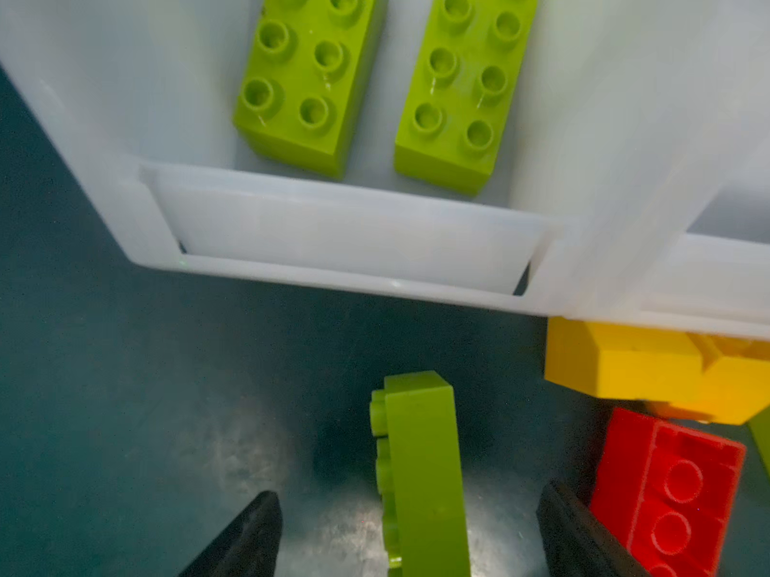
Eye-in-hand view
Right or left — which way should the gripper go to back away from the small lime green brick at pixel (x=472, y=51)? left
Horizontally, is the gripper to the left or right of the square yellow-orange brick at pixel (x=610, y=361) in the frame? left
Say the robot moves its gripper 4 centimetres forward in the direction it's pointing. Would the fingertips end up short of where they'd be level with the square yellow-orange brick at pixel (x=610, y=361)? no
